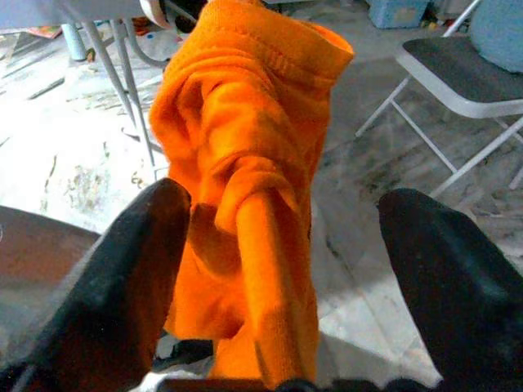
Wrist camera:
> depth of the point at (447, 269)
2.6in
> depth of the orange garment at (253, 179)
3.4in
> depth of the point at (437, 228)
2.8in
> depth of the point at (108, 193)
43.1in
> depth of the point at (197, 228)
3.9in
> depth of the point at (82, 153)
47.9in
